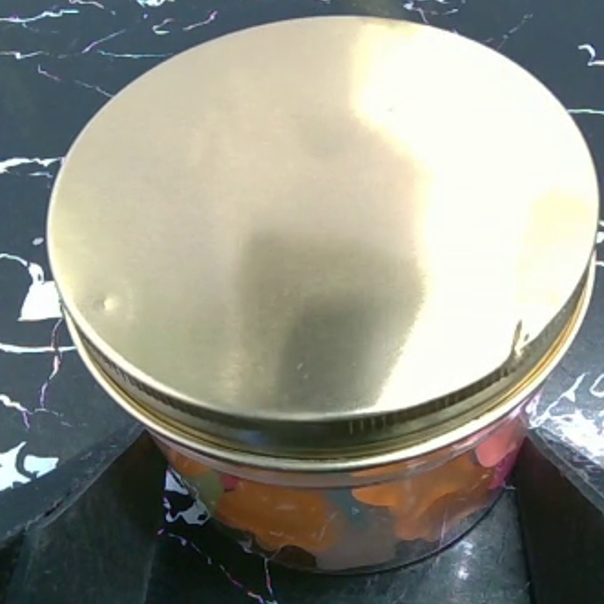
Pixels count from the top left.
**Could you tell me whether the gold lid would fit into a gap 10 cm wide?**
Yes.

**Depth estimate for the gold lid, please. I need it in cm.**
10.0

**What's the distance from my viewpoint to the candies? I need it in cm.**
10.6

